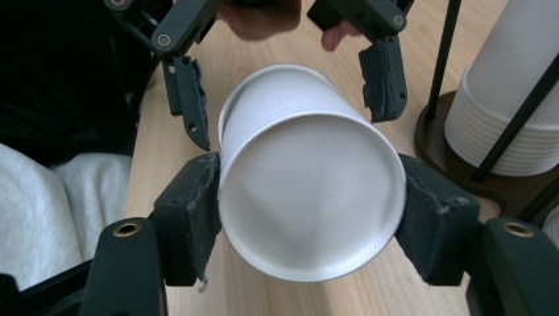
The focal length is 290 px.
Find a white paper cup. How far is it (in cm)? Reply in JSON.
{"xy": [311, 196], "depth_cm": 8.2}
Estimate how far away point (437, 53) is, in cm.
30.5
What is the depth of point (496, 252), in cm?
6.0
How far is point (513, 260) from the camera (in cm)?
5.6
